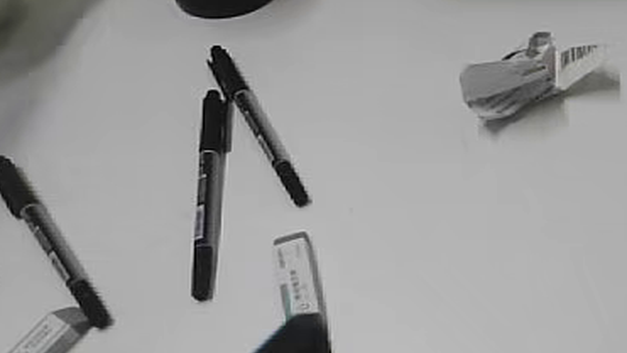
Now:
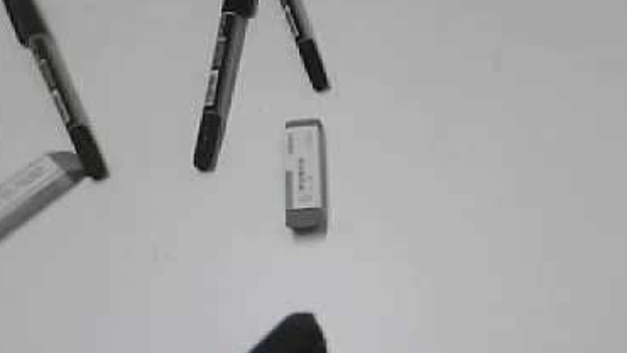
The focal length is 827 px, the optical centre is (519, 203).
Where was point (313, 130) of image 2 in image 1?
[301, 243]
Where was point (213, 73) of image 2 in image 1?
[199, 208]
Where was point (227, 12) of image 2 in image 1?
[204, 151]
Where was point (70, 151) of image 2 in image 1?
[73, 306]
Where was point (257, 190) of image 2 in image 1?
[255, 308]
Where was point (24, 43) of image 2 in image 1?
[17, 214]
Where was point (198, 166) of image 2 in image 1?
[196, 297]
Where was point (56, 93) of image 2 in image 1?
[53, 255]
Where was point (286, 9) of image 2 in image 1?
[259, 138]
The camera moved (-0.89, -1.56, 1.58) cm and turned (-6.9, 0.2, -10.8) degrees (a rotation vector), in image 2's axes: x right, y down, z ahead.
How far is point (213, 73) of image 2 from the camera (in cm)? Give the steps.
Match in image 1: (199, 208)
Lens distortion: small
Without the rotation = (199, 208) rotated by (6.9, -0.2, 10.8) degrees = (206, 47)
Parallax in y = 47 − 73 = -26 px
Pixels from centre = 47 − 203 = -156 px
Depth = (focal length × move down − pixels from centre × move ahead) ÷ parallax = (827 × (-1.56) − (-156) × 1.58) ÷ (-26) = (-1290.12 − (-246.48)) ÷ (-26) = -1043.64 ÷ (-26) = 40.1 cm
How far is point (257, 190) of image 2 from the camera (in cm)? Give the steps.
Match in image 1: (255, 308)
Lens distortion: small
Without the rotation = (255, 308) rotated by (6.9, -0.2, 10.8) degrees = (247, 157)
Parallax in y = 157 − 190 = -33 px
Pixels from centre = 157 − 203 = -46 px
Depth = (focal length × move down − pixels from centre × move ahead) ÷ parallax = (827 × (-1.56) − (-46) × 1.58) ÷ (-33) = (-1290.12 − (-72.68)) ÷ (-33) = -1217.44 ÷ (-33) = 36.9 cm
